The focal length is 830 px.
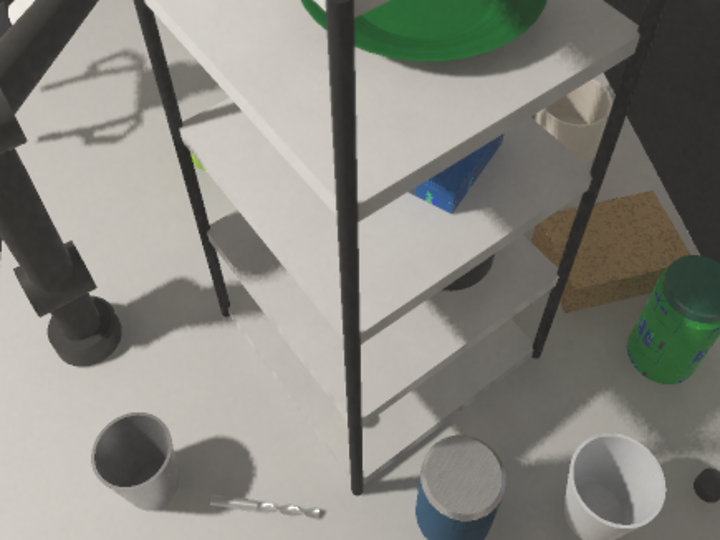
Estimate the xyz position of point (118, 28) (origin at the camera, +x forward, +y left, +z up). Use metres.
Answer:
(1.208, 0.358, 0.355)

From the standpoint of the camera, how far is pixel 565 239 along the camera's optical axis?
94.0 cm

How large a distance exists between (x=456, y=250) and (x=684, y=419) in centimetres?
41.1

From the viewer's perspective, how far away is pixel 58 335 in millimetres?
902

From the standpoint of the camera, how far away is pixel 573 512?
782 millimetres

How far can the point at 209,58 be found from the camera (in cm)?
51.8

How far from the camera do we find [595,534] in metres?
0.779

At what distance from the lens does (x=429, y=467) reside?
74.5 cm

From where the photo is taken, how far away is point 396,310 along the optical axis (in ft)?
1.947

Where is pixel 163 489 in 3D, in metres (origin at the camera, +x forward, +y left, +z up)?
(0.800, 0.182, -0.201)

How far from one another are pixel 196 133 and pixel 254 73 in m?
0.185

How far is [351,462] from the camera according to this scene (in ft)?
2.531

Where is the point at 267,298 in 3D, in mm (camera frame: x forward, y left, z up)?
(771, 85, -26)

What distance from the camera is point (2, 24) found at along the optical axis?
35.07 inches
